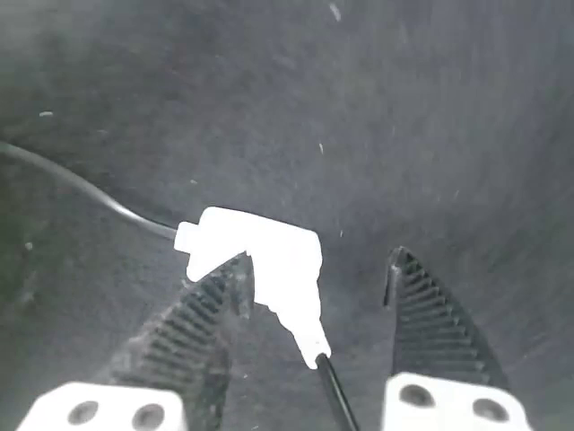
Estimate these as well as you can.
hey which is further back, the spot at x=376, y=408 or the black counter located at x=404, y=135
the spot at x=376, y=408
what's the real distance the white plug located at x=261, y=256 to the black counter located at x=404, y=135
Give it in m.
0.076 m
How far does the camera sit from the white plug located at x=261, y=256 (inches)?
6.8 in
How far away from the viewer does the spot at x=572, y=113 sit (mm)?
160 mm
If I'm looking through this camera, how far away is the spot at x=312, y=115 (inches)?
6.2 in
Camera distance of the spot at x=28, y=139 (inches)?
6.2 in
